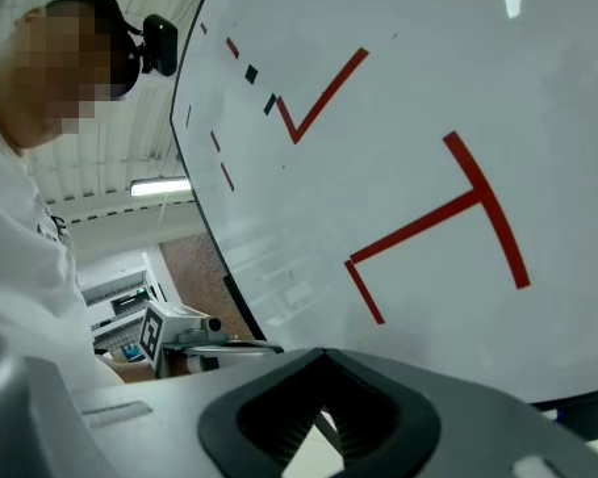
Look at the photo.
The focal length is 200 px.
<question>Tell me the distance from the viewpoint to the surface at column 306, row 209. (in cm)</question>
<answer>22.9 cm</answer>
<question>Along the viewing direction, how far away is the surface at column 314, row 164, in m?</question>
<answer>0.201 m</answer>
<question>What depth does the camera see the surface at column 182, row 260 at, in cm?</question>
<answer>561.9 cm</answer>
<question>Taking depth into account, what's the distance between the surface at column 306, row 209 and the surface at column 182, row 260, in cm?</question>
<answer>647.3 cm</answer>
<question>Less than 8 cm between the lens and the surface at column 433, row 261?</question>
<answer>no</answer>
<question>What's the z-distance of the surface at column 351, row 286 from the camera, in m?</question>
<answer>0.212 m</answer>
